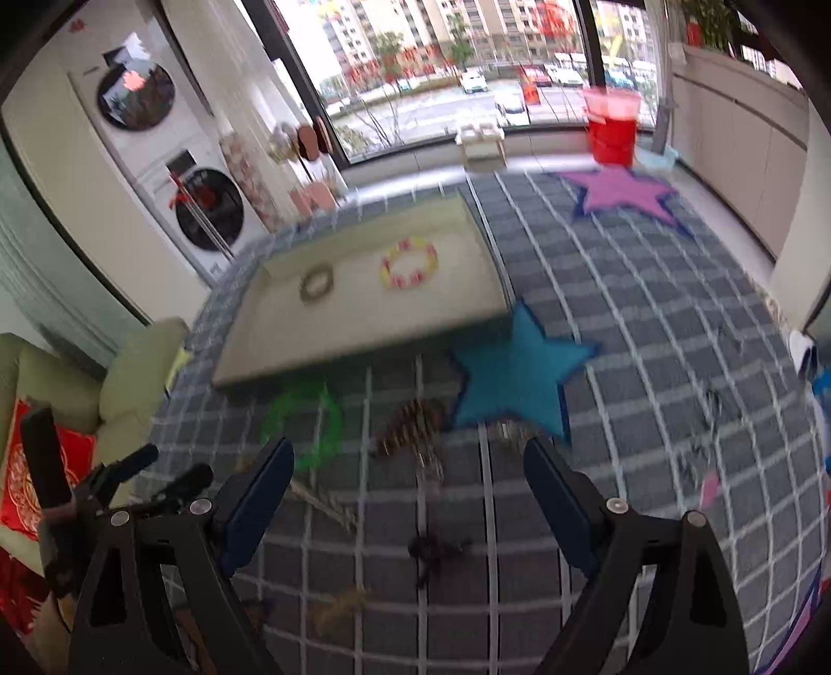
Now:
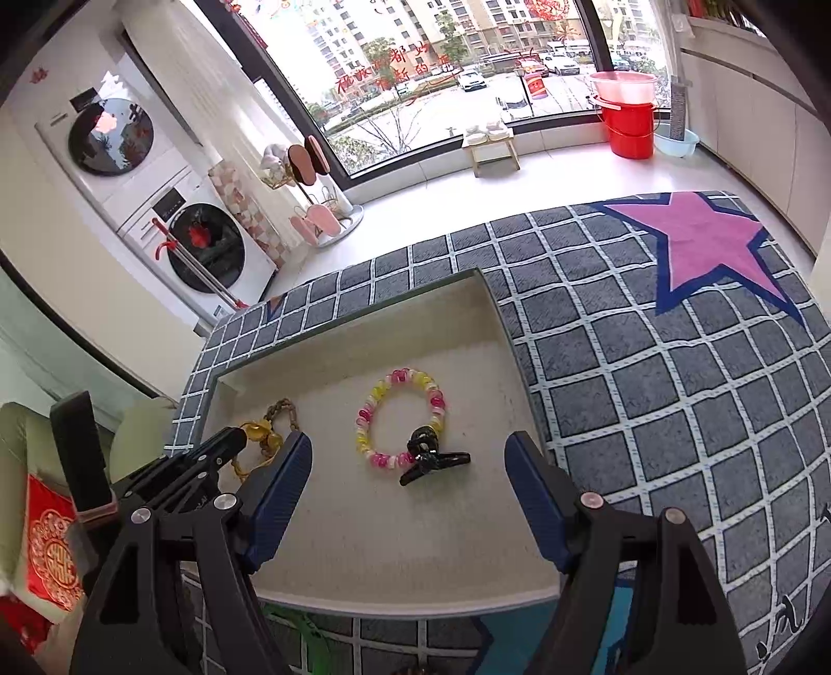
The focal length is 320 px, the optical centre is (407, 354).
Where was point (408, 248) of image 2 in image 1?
[412, 191]
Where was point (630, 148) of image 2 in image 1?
[611, 158]
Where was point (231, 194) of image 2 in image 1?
[238, 163]
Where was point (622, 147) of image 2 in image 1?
[603, 157]
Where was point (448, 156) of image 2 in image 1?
[442, 150]
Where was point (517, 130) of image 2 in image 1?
[509, 133]
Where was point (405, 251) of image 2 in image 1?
[409, 192]
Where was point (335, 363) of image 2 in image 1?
[360, 247]
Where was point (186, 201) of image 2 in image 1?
[196, 164]
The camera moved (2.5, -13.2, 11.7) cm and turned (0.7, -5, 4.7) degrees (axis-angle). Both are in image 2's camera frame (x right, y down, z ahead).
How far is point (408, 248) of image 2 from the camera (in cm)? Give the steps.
Match in image 1: (412, 191)
Lens distortion: too large to triangulate
Estimated depth ~ 32.7 cm
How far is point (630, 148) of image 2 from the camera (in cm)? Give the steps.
Match in image 1: (611, 158)
Lens distortion: too large to triangulate
Estimated depth ~ 104.2 cm
